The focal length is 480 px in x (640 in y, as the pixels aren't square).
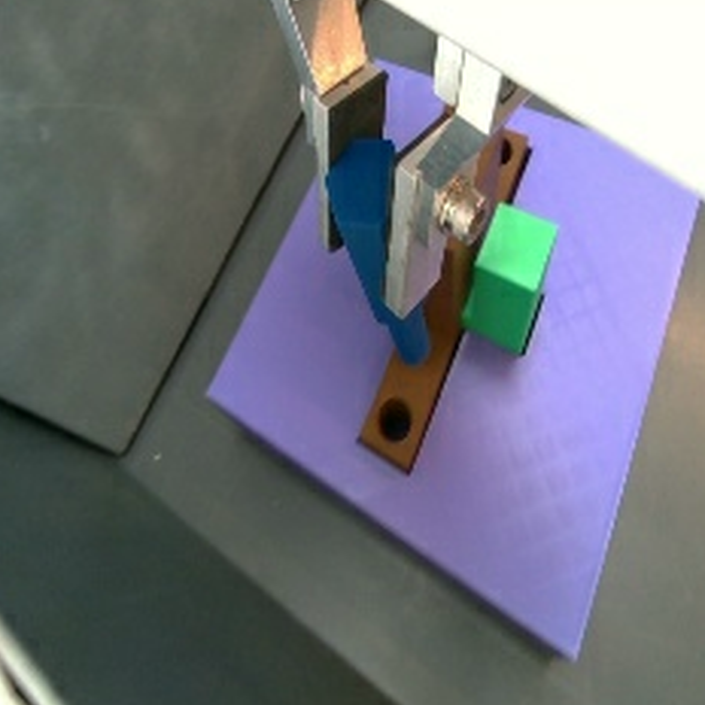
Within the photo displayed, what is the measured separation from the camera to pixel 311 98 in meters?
0.136

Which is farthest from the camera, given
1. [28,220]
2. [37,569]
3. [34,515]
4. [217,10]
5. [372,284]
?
[217,10]

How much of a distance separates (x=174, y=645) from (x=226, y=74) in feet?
1.067

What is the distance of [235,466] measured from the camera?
1.117ft

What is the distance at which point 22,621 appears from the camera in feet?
0.615

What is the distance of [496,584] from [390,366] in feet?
0.334

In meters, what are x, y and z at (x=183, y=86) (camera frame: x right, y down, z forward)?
(-0.134, -0.159, 0.374)

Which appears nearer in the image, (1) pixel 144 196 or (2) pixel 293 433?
(2) pixel 293 433

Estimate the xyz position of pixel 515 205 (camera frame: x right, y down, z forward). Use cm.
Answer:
(10.3, -7.0, 30.2)

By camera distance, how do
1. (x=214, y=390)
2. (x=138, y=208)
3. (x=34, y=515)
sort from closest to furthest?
(x=34, y=515) < (x=214, y=390) < (x=138, y=208)

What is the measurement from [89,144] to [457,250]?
11.07 inches

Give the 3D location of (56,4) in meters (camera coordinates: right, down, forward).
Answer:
(-0.208, -0.184, 0.328)

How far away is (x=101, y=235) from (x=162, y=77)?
105mm

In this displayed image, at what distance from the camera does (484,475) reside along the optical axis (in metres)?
0.253

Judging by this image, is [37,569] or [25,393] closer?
[37,569]

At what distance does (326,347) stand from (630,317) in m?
0.174

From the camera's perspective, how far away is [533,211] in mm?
297

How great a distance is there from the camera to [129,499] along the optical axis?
1.045 feet

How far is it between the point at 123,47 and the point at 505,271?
0.309 m

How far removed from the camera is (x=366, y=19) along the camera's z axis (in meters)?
0.461

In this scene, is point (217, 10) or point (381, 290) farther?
point (217, 10)

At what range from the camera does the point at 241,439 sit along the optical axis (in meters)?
0.347

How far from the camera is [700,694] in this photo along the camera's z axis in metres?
0.250
